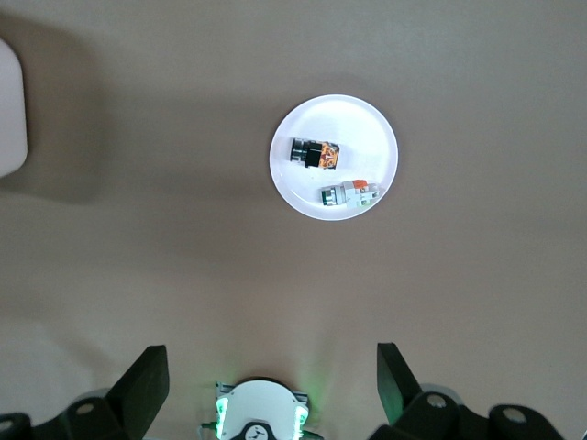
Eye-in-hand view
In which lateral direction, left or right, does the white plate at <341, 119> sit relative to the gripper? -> right
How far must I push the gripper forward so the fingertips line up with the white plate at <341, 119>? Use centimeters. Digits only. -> 35.9
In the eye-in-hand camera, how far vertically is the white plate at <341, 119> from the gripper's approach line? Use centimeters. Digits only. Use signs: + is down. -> -16.4
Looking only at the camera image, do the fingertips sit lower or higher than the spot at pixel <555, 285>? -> lower
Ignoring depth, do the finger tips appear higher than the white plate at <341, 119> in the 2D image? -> no
